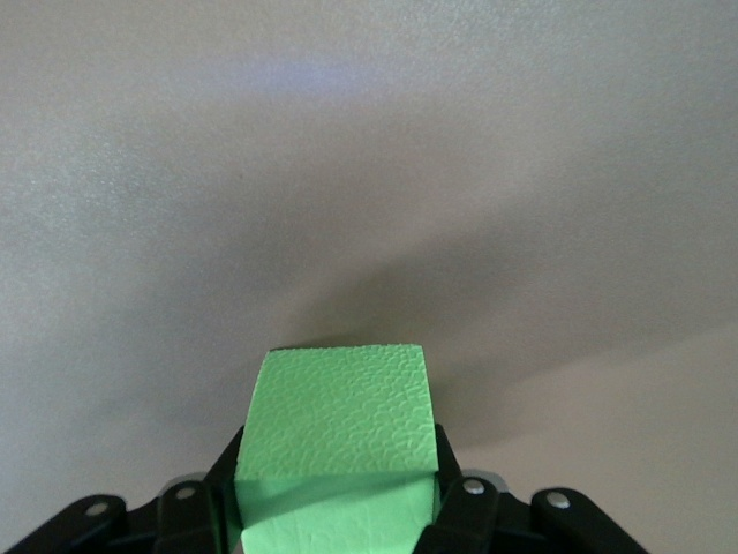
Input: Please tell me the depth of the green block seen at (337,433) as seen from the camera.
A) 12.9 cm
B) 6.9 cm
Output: A)
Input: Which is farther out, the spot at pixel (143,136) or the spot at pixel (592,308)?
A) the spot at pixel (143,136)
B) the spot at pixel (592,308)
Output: B)
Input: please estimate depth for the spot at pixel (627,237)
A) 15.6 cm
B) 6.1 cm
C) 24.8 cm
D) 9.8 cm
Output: A)
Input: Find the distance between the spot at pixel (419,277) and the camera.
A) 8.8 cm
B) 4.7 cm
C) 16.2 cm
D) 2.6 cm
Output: C)
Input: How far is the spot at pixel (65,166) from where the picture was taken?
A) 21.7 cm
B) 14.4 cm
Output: B)
